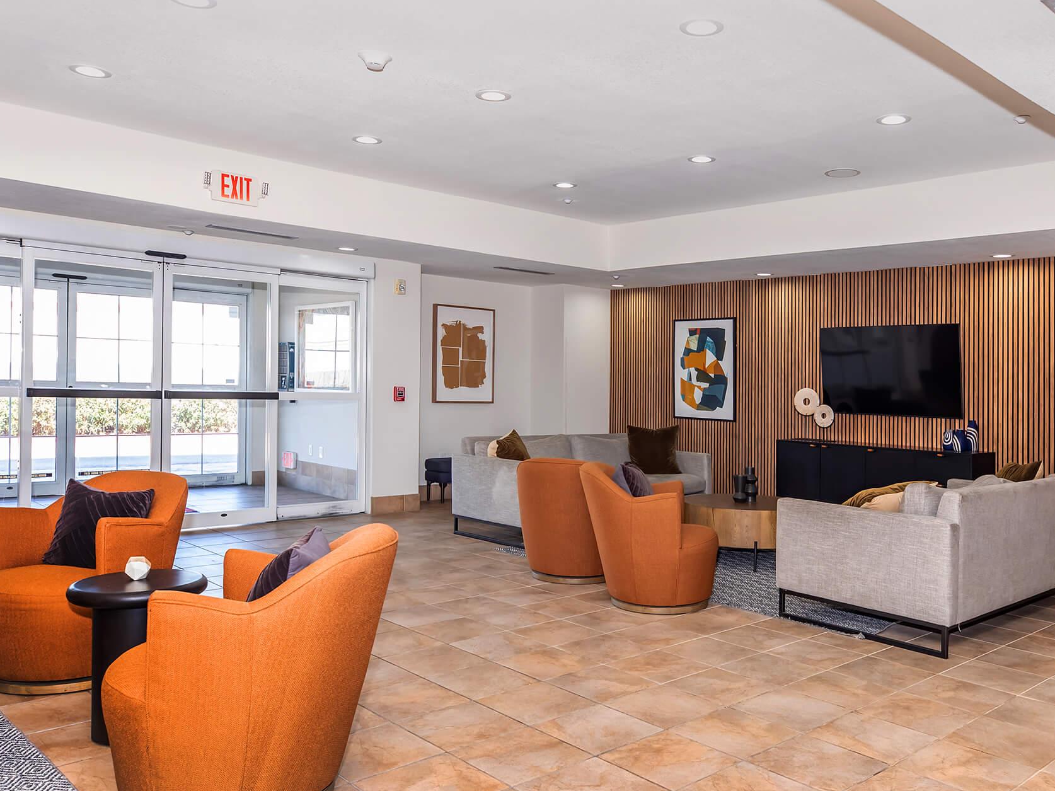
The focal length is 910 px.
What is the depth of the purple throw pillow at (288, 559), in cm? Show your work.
Edges: (246, 600), (327, 539)
Real size ≈ 33.9 cm
Size in the image = √((327 - 246)² + (600 - 539)²) = 101 px
Distance = focal length · real size / size in the image = 910 · 33.9 / 101 = 305.4 cm
